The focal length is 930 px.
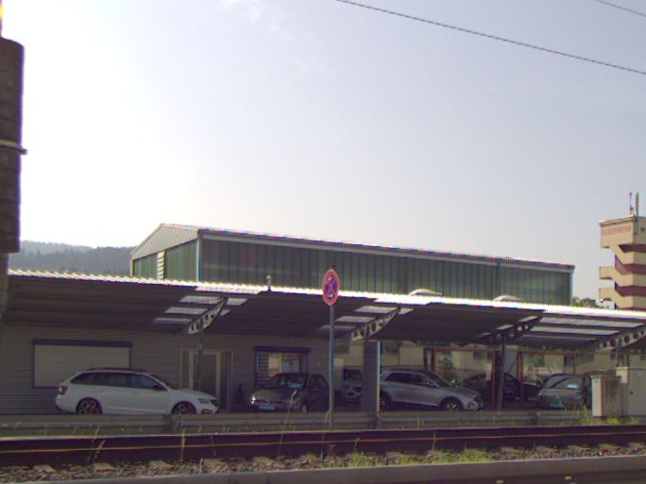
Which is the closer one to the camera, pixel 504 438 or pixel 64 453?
pixel 64 453

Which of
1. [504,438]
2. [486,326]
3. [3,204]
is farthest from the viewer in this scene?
[486,326]

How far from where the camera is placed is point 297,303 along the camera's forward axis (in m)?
29.8

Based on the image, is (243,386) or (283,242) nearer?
(243,386)

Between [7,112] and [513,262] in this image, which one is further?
[513,262]

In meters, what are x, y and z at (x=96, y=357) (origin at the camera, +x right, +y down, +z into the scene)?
(-7.21, 3.53, 29.59)

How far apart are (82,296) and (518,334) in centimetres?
1815

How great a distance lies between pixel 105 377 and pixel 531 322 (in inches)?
685

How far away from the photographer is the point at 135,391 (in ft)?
85.4

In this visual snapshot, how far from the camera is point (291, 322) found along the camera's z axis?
3238 centimetres

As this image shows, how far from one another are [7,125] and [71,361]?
2305 centimetres

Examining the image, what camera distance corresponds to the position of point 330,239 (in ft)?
161

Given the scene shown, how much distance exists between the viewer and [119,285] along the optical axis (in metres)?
26.5

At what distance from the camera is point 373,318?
102ft

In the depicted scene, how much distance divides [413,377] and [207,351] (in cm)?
712

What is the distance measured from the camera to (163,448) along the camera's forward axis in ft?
34.1

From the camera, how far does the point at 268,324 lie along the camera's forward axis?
32.1 meters

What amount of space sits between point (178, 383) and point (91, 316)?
4.52 meters

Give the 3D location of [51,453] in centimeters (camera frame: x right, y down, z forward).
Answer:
(-291, 217, 980)

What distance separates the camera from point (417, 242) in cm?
5156

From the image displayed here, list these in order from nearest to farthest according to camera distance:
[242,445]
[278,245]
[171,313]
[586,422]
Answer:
1. [242,445]
2. [586,422]
3. [171,313]
4. [278,245]

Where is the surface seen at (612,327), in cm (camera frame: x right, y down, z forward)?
(1179, 335, 3752)

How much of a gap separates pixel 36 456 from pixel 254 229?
37.3 m
